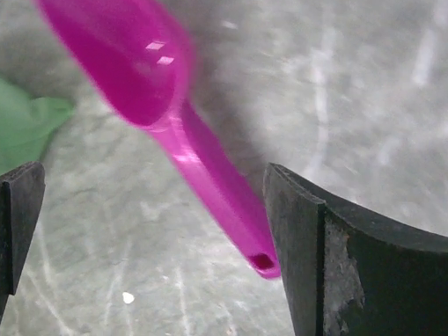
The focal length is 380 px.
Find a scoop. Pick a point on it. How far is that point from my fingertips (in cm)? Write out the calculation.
Where the fingertips would meet: pixel (153, 172), depth ≈ 14.9 cm
Scoop: pixel (126, 40), depth ≈ 20.4 cm
Ahead = object depth - fingertip depth = 20.4 - 14.9 = 5.5 cm
Right of the fingertips ≈ -1.7 cm
Down from the fingertips ≈ -6.3 cm
Total distance = √(ahead² + right² + down²) = √(5.5² + (-1.7)² + (-6.3)²) = 8.5 cm
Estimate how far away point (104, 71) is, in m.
0.206
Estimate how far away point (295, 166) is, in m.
0.217
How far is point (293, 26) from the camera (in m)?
0.200
